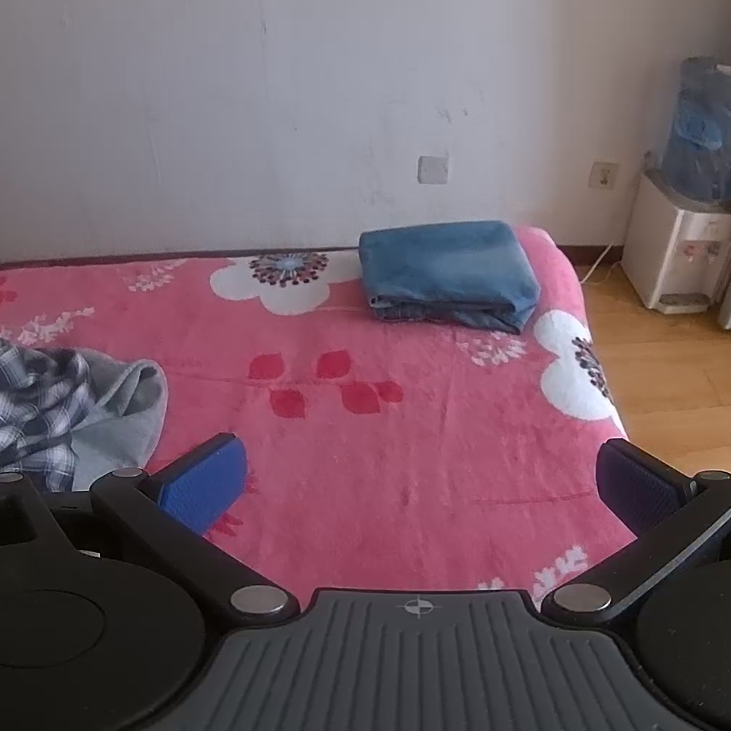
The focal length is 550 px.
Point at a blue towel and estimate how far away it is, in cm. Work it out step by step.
Location: (461, 272)
Opposite edges: (362, 277), (535, 277)
Apparent size = 535 − 362 = 173 px
True size ≈ 21.6 cm
Distance from the camera = focal length × true size / apparent size = 550 × 21.6 / 173 = 68.7 cm
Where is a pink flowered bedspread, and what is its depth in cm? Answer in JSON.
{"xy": [416, 457], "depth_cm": 50.0}
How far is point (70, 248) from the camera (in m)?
1.618
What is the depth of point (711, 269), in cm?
144.3
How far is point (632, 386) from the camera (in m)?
1.301
